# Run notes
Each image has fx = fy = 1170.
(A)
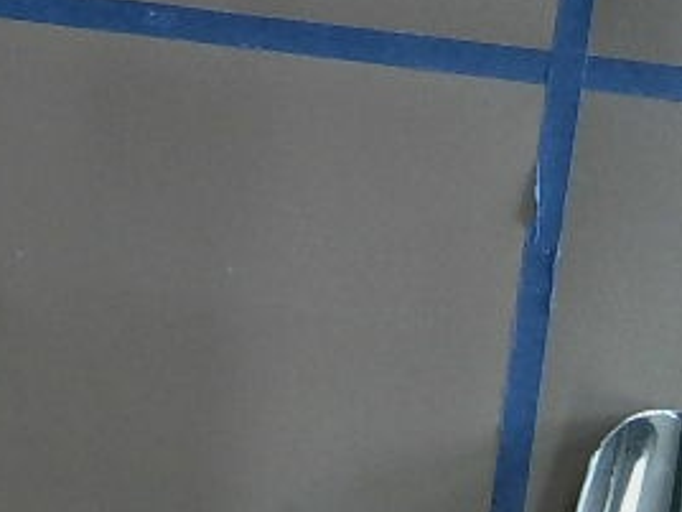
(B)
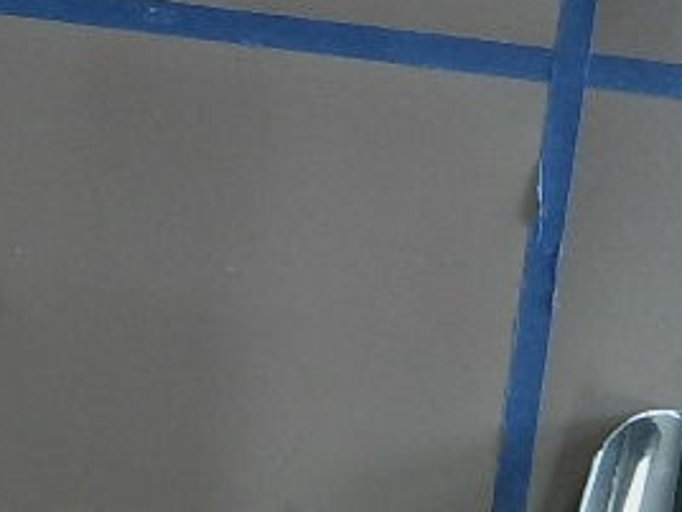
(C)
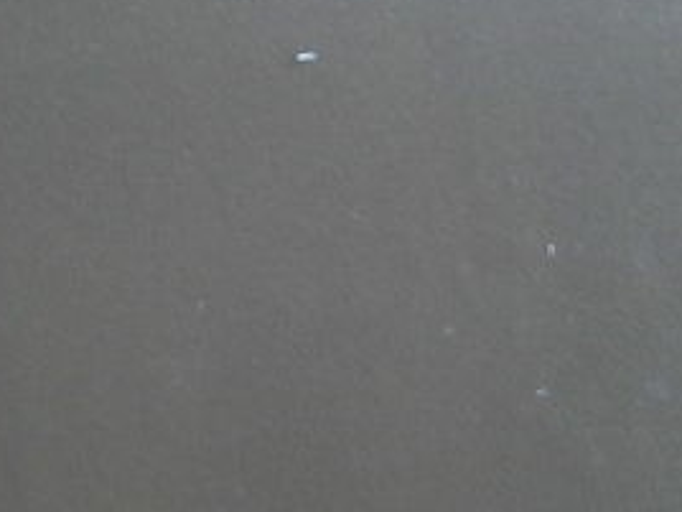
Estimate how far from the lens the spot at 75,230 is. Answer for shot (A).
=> That's 34.4 centimetres.
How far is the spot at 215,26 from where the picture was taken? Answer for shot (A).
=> Roughly 34.6 centimetres.
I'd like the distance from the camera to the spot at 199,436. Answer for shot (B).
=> It's 34.3 centimetres away.
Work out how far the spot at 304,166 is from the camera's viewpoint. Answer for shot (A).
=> Close to 34.7 centimetres.
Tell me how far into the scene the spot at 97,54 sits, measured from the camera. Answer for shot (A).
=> I'd say 34.5 centimetres.
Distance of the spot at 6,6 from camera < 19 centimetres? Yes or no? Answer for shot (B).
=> No.
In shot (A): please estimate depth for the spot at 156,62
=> Its depth is about 34.5 centimetres.
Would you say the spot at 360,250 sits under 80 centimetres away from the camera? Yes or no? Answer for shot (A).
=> Yes.
